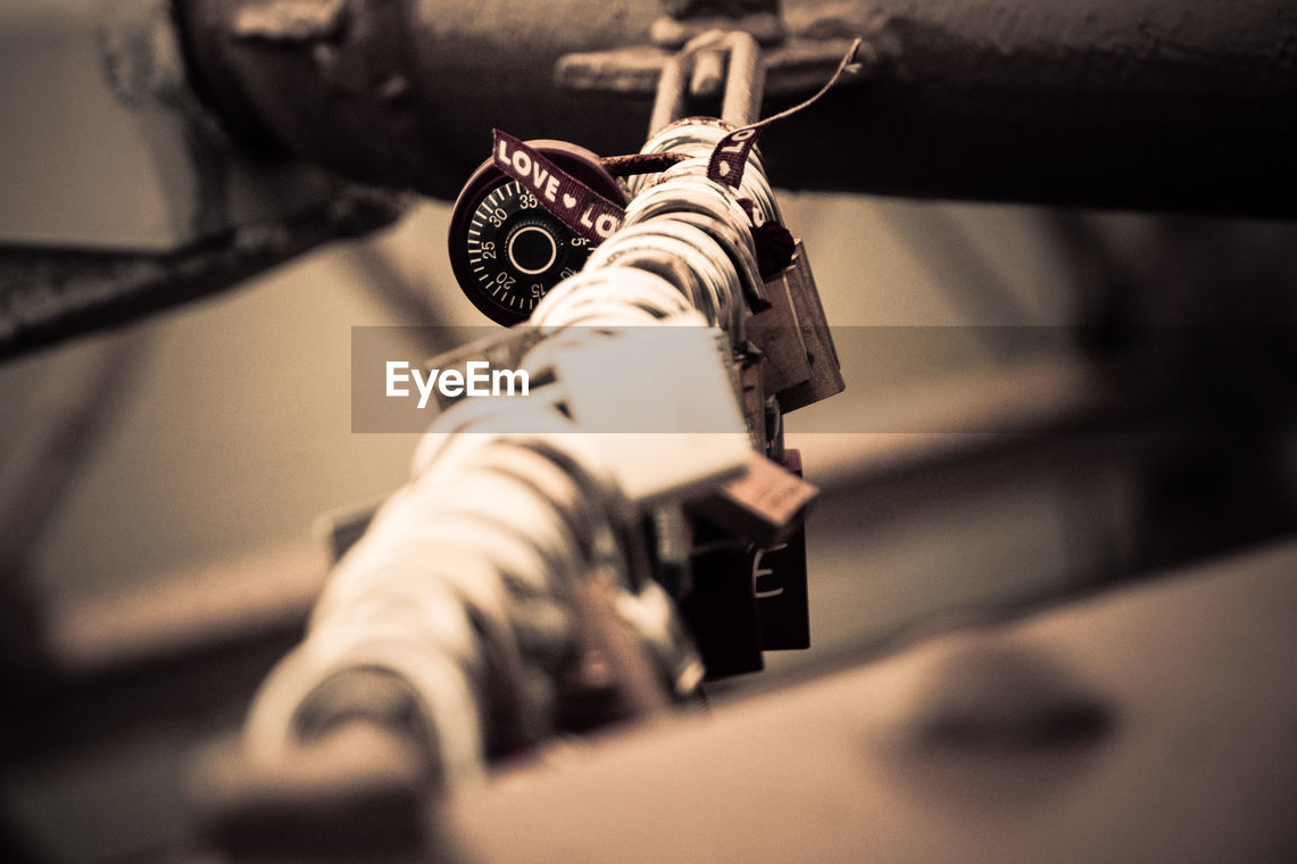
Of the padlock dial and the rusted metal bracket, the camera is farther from the rusted metal bracket.
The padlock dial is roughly 4.8 centimetres across.
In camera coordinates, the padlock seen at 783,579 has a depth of 56.0 centimetres.
